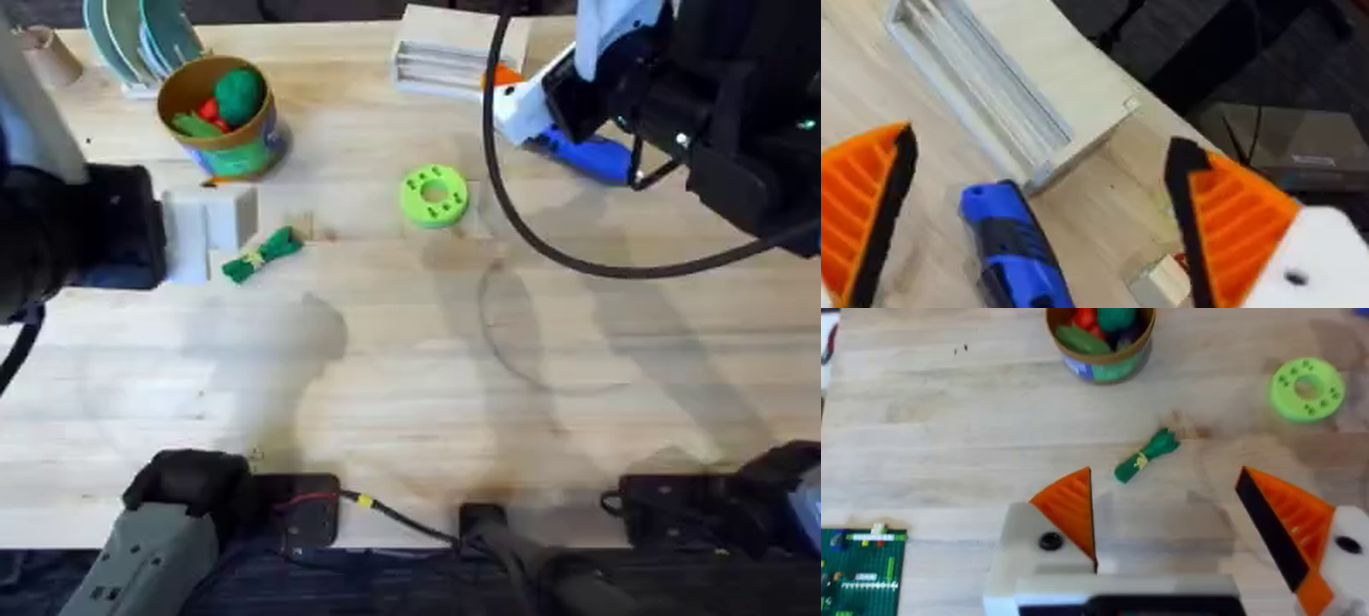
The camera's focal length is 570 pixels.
The screwdriver seen at 1025,282 from the point at 1003,131, distance? Use m. Leave out the unit.
Answer:
0.124
does the point at 854,171 sit closer to the lens than the screwdriver seen at 1025,282 does
Return a boolean.
Answer:
True
From the camera, how far is the point at 1012,268? Use m. Leave out the unit.
Answer:
0.360
what is distance between the point at 1326,123 and the point at 1012,268
Use m. Leave out the unit.
Answer:
1.945
What's the depth to the point at 1321,165? Use m. Leave out the unit.
Answer:
1.961
In the actual world, the point at 1337,168 is how far from the point at 994,223? Use m. Leave out the unit.
Answer:
1.838
Let me check the distance from the point at 1321,165 to the point at 854,171. Use m. Leave out the unit.
Answer:
1.962
Can you tell how far the point at 1003,131 is from the camera? Use m. Leave out the unit.
Answer:
0.431
